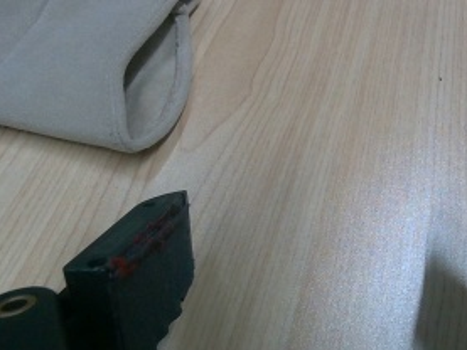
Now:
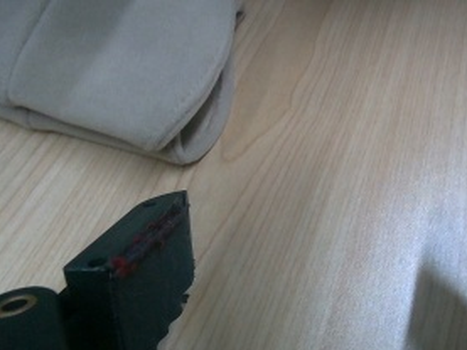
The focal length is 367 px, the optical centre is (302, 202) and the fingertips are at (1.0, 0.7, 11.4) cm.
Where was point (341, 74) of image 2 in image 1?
[302, 58]
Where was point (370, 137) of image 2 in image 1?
[334, 120]
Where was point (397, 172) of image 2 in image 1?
[362, 155]
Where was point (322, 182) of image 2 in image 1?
[286, 168]
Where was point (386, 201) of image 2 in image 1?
[352, 184]
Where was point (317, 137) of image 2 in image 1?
[280, 122]
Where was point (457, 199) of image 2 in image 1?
[424, 179]
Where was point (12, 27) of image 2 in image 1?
out of view
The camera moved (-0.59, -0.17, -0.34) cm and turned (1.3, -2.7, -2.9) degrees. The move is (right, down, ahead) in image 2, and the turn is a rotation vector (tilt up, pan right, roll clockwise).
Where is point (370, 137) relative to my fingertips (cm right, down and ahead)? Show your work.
Same point in image 1: (334, 120)
Lens distortion: small
With the camera's turn undone = (334, 120) rotated by (-1.3, 2.7, 2.9) degrees = (355, 130)
Parallax in x = 355 − 370 = -15 px
Pixels from centre = 355 − 302 = 53 px
Depth = (focal length × move right − pixels from centre × move ahead) / parallax = (367 × (-0.59) − 53 × (-0.34)) / (-15) = (-216.53 − (-18.02)) / (-15) = -198.51 / (-15) = 13.2 cm
Right of the camera = (x − centre x) × depth / focal length = (370 − 302) × 13.2 / 367 = 2.4 cm
Down from the camera = (y − centre y) × depth / focal length = (137 − 202) × 13.2 / 367 = -2.3 cm
From the fingertips = (right, down, depth) − fingertips = (2.4, -2.3, 13.2) − (1.0, 0.7, 11.4) = (1.4, -3.0, 1.8) cm
Would the fingertips close on that exact spot? no
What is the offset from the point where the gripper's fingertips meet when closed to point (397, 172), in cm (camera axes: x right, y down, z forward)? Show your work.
Same point in image 1: (362, 155)
Lens distortion: small
With the camera's turn undone = (362, 155) rotated by (-1.3, 2.7, 2.9) degrees = (382, 167)
Parallax in x = 382 − 397 = -15 px
Pixels from centre = 382 − 302 = 80 px
Depth = (focal length × move right − pixels from centre × move ahead) / parallax = (367 × (-0.59) − 80 × (-0.34)) / (-15) = (-216.53 − (-27.2)) / (-15) = -189.33 / (-15) = 12.6 cm
Right of the camera = (x − centre x) × depth / focal length = (397 − 302) × 12.6 / 367 = 3.3 cm
Down from the camera = (y − centre y) × depth / focal length = (172 − 202) × 12.6 / 367 = -1.0 cm
From the fingertips = (right, down, depth) − fingertips = (3.3, -1.0, 12.6) − (1.0, 0.7, 11.4) = (2.3, -1.7, 1.2) cm
Would the fingertips close on that exact spot? no
